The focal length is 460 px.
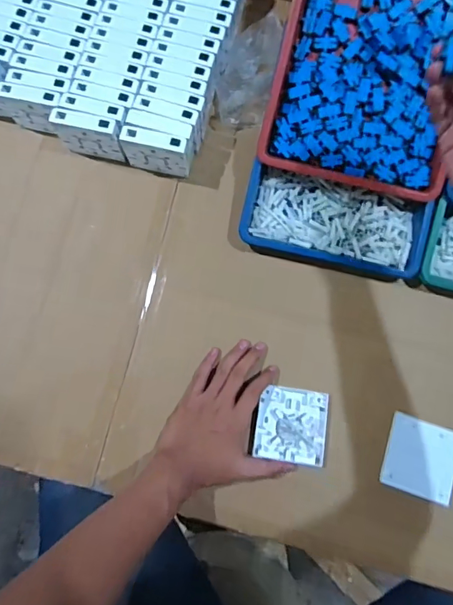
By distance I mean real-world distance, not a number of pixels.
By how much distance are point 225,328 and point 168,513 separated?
0.23 meters

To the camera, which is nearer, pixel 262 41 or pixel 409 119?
pixel 409 119

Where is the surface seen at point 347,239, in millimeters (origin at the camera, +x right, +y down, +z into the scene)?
(163, -86, 614)

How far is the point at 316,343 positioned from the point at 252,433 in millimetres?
142

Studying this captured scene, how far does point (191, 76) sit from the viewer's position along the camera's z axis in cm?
57.2

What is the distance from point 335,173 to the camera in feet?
1.95

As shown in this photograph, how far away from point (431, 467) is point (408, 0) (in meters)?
0.57

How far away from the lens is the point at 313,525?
1.929 ft

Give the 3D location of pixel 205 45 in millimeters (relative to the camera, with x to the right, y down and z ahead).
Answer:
(-27, -341, 576)

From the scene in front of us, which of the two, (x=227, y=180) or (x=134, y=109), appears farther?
(x=227, y=180)

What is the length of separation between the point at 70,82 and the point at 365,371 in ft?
1.77

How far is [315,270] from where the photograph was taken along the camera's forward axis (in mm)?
620

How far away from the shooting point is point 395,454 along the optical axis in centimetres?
59.9

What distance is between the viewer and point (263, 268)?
0.62 meters

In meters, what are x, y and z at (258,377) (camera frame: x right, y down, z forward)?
(0.041, 0.092, 0.597)

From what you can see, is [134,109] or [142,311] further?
[142,311]

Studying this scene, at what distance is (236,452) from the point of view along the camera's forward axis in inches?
22.78

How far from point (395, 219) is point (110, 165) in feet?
1.35

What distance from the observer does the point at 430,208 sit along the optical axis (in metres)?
0.58

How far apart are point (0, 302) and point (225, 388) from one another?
345 mm

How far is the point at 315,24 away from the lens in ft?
1.80
